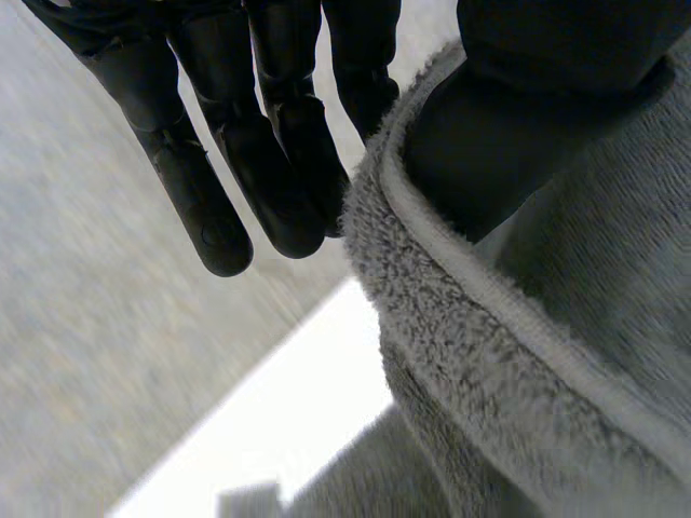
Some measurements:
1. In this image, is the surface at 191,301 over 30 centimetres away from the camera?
Yes.
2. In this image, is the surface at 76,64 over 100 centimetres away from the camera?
No.
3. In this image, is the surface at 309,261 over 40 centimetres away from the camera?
Yes.
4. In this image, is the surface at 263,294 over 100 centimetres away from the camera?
No.
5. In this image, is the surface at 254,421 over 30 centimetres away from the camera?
Yes.
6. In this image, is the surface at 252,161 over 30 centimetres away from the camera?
No.
